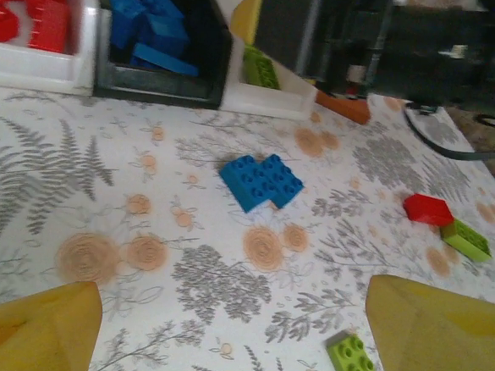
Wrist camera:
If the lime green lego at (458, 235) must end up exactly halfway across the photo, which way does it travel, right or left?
left
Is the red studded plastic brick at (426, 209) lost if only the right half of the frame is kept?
no
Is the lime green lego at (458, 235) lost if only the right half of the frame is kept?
no
